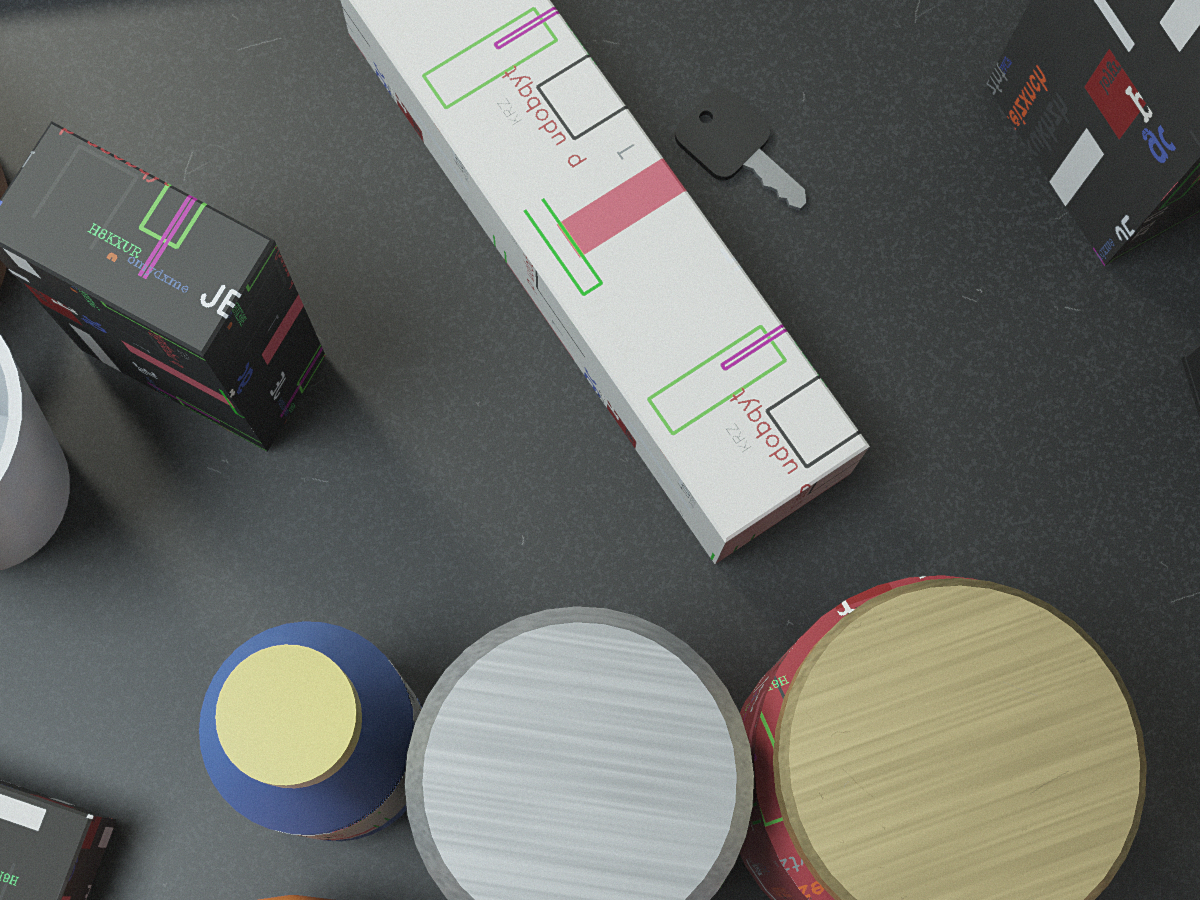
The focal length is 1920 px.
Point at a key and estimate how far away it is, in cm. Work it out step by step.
Location: (734, 144)
Edges: (694, 109), (802, 206)
Span in the image = √((802 − 694)² + (206 − 109)²) = 145 px
True span ≈ 4.2 cm
Depth = focal length × true span / span in the image = 1920 × 4.2 / 145 = 55.6 cm
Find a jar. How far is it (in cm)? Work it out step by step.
Location: (942, 752)
Edges: (748, 737), (1142, 737)
Span in the image = 1142 − 748 = 394 px
True span ≈ 8.5 cm
Depth = focal length × true span / span in the image = 1920 × 8.5 / 394 = 41.4 cm
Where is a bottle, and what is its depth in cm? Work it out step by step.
Location: (310, 732)
Edges: (292, 834), (324, 623)
Span in the image = √((324 − 292)² + (834 − 623)²) = 213 px
True span ≈ 4.8 cm
Depth = focal length × true span / span in the image = 1920 × 4.8 / 213 = 43.3 cm
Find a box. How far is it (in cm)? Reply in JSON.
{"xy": [159, 285], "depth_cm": 43.7}
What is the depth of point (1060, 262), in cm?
54.7
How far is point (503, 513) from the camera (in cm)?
52.8
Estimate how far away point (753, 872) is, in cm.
49.3
